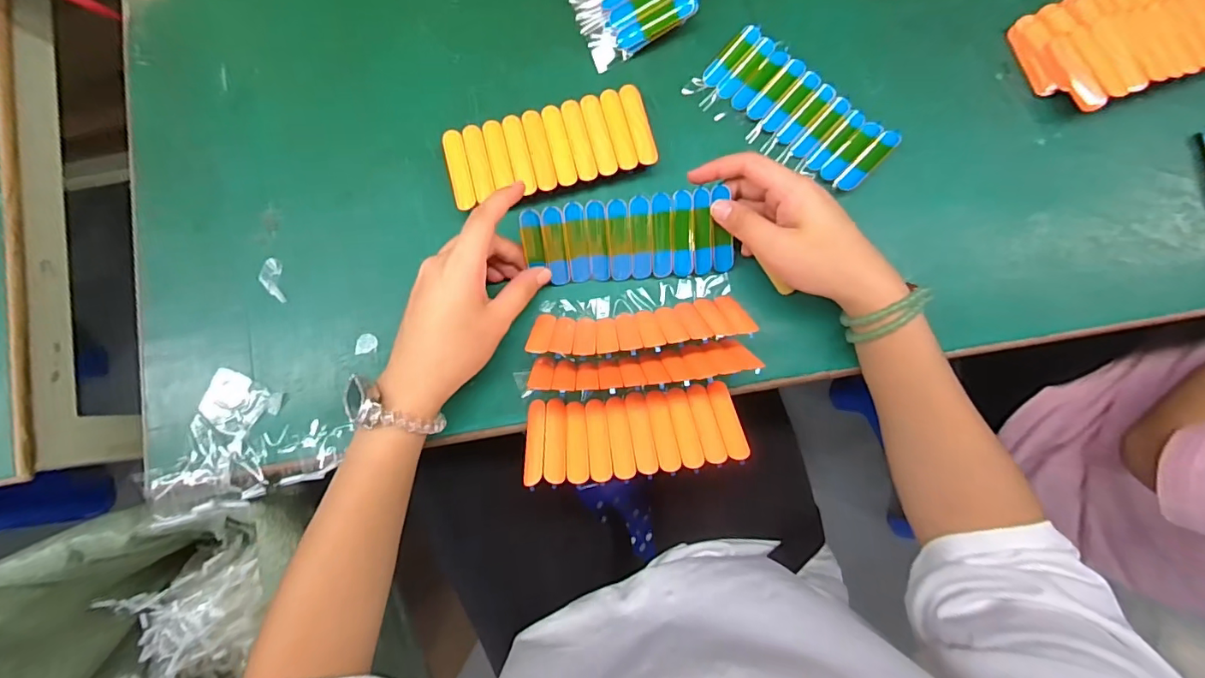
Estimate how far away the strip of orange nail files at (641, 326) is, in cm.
36.5
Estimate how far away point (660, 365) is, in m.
0.353
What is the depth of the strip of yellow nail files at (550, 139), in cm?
39.5
